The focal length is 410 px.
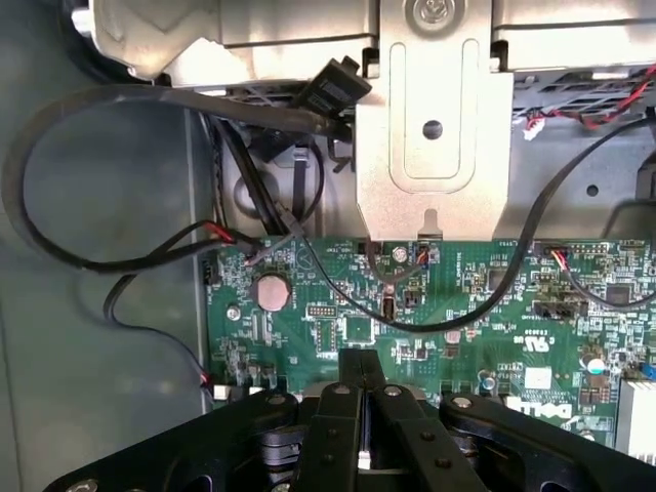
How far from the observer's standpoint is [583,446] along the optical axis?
3.28 inches

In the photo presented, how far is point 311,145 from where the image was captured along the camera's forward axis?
0.232 metres

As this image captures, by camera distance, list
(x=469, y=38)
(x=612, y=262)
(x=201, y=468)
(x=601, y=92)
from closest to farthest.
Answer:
(x=201, y=468) → (x=469, y=38) → (x=601, y=92) → (x=612, y=262)

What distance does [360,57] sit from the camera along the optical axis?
0.422ft

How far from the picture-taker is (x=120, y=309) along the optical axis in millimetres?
165

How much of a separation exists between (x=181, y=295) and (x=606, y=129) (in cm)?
24.0

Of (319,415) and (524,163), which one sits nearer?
(319,415)

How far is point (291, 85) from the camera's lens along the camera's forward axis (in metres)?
0.141

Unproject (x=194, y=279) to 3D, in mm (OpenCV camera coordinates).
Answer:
(-76, 16, 230)

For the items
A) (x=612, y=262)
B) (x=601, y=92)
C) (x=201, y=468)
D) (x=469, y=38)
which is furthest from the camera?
(x=612, y=262)

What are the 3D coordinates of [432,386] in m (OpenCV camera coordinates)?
(0.059, 0.077, 0.227)

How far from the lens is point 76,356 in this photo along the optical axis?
5.72 inches

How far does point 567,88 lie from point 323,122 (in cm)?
9.3

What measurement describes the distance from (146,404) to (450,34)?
19.2 centimetres

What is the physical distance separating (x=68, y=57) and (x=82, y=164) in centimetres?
3.7

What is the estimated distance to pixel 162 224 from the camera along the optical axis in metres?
0.197

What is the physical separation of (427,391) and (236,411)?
6.14 inches

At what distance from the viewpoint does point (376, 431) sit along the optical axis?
10.6cm

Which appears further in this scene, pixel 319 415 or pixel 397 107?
pixel 397 107

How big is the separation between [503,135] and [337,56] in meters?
0.059

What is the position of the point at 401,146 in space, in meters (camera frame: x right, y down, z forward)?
(0.024, -0.034, 0.130)

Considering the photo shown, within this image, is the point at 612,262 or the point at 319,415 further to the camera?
the point at 612,262

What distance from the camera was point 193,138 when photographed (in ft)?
0.732
